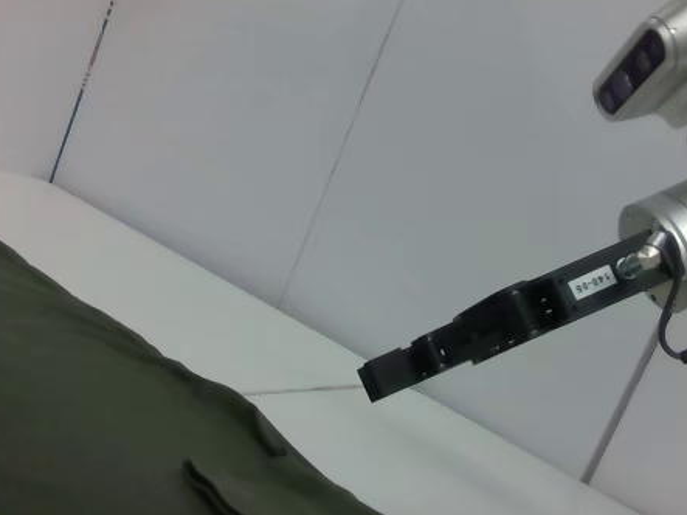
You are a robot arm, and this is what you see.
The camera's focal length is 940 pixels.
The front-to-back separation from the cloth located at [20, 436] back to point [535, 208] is 43.9 cm.
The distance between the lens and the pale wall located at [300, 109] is 105.8 cm.
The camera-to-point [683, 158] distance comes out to 85.4 cm.
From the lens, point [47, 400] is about 53.6 cm away.
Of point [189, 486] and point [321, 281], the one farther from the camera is point [321, 281].
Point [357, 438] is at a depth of 72.7 cm.
